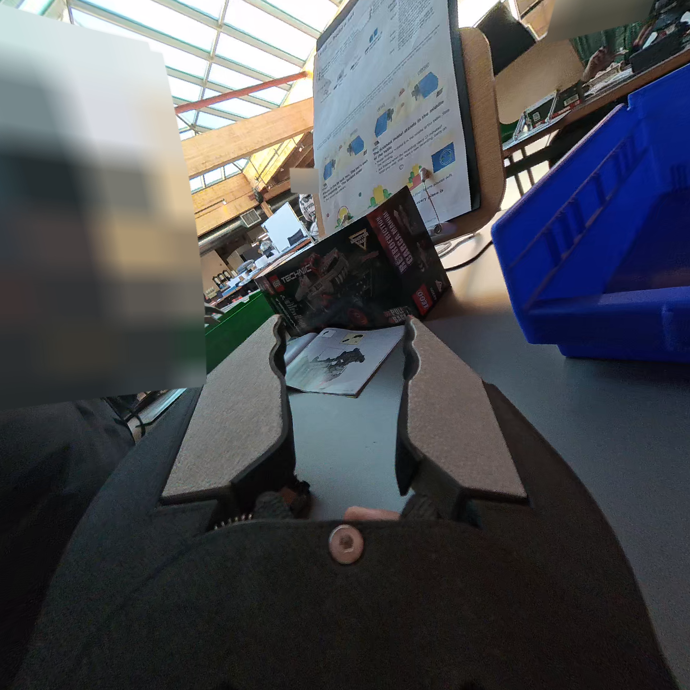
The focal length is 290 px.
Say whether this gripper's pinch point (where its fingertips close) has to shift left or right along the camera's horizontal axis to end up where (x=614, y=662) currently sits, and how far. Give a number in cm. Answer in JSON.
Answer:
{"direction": "right", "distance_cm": 3.6}

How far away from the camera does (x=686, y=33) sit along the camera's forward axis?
115.4 cm

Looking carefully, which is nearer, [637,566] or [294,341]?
[637,566]

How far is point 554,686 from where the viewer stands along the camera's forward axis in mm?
36

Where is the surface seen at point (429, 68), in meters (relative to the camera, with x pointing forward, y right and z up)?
(0.370, 0.109, 0.354)

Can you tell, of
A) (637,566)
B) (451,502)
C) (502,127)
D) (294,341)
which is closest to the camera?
(451,502)

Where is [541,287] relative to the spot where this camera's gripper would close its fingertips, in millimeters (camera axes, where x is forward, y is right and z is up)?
(32, 126, 23)

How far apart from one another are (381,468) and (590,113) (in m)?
1.75

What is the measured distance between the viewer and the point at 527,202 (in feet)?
0.61

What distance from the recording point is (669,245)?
0.23 m

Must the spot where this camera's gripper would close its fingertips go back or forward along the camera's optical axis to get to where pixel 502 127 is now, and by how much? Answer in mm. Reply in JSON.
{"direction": "forward", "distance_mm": 1465}

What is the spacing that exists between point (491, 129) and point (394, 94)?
0.17 m

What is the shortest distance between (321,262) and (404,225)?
0.384 ft

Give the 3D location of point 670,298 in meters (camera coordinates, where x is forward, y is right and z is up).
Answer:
(0.126, 0.141, 0.020)

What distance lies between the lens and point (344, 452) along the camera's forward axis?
23.7cm

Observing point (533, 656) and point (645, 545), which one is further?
point (645, 545)

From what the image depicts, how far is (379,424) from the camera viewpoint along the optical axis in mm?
242

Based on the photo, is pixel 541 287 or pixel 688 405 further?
pixel 541 287

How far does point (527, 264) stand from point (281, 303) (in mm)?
426

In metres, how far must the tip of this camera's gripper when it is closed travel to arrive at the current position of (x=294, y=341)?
0.40

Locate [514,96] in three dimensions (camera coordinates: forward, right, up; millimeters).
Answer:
(1293, 757, 1110)

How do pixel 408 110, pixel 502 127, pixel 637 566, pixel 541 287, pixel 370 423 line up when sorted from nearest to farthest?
1. pixel 637 566
2. pixel 541 287
3. pixel 370 423
4. pixel 408 110
5. pixel 502 127

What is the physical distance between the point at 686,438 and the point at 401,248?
0.893ft

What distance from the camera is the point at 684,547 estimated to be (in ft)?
0.33

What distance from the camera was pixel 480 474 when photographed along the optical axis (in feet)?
0.21

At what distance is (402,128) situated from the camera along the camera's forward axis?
16.17 inches

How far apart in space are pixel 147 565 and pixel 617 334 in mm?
202
